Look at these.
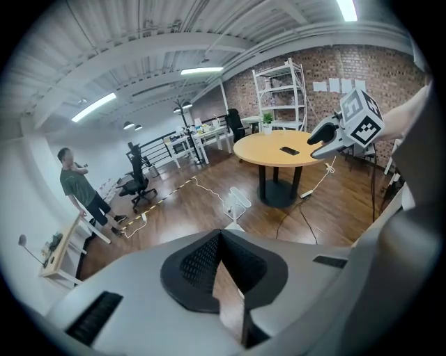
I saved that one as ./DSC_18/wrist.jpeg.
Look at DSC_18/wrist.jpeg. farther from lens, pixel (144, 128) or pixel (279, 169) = pixel (144, 128)
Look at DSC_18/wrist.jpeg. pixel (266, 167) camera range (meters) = 1.94
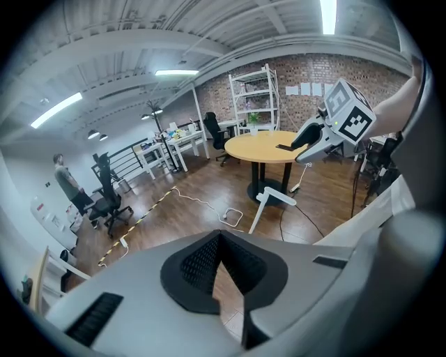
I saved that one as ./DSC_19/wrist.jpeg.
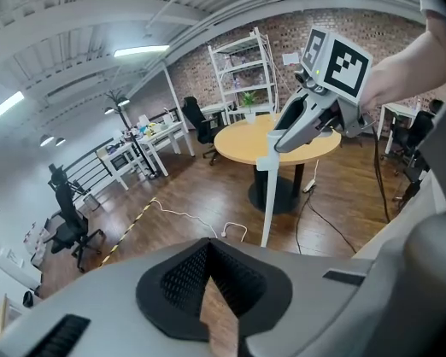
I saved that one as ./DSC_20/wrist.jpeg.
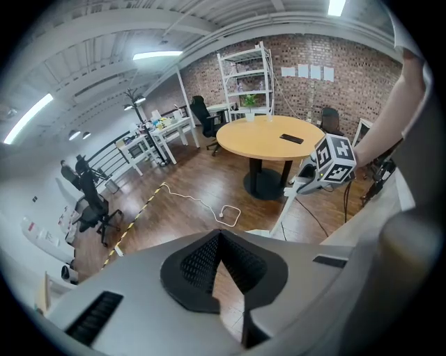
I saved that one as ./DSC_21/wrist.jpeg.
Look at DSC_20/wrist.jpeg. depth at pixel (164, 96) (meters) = 3.97
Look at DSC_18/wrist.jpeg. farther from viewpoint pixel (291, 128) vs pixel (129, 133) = pixel (129, 133)
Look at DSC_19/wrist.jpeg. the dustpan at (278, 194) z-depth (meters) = 0.35
